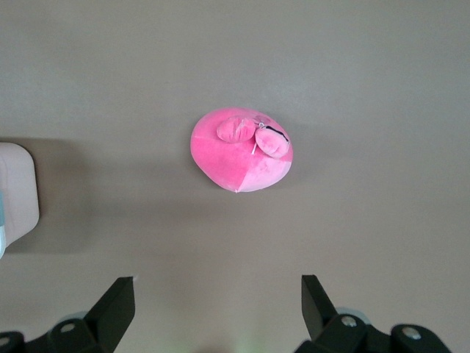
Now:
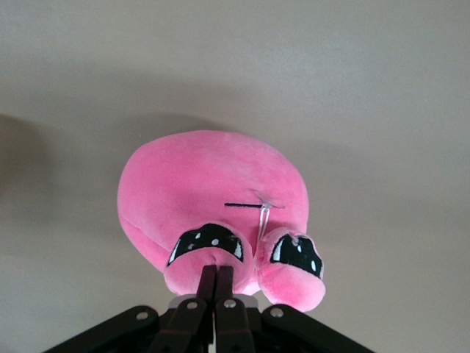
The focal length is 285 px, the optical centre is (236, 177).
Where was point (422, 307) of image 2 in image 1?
[401, 233]
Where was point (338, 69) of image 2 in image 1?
[283, 58]
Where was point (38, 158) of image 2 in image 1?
[79, 167]
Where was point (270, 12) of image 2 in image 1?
[228, 30]
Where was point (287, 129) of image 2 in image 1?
[258, 108]
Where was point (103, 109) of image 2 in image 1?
[123, 120]
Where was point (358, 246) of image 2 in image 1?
[334, 190]
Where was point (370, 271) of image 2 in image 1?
[350, 209]
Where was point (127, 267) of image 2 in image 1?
[156, 245]
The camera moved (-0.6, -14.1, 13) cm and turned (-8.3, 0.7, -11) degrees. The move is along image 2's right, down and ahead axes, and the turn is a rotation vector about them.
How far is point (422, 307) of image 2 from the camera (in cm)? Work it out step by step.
In image 1: (401, 233)
Lens distortion: small
Without the rotation = (401, 233) rotated by (8.3, -0.7, 11) degrees = (383, 220)
Shift in y = 220 − 307 = -87 px
Pixels from centre = 220 − 177 = 43 px
Depth = (focal length × move down − pixels from centre × move ahead) / shift = (285 × (-14.1) − 43 × 13) / (-87) = (-4018.5 − 559) / (-87) = -4577.5 / (-87) = 52.6 cm
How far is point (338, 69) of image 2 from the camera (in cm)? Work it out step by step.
In image 1: (283, 58)
Lens distortion: small
Without the rotation = (283, 58) rotated by (8.3, -0.7, 11) degrees = (310, 19)
Shift in y = 19 − 69 = -50 px
Pixels from centre = 19 − 177 = -158 px
Depth = (focal length × move down − pixels from centre × move ahead) / shift = (285 × (-14.1) − (-158) × 13) / (-50) = (-4018.5 − (-2054)) / (-50) = -1964.5 / (-50) = 39.3 cm
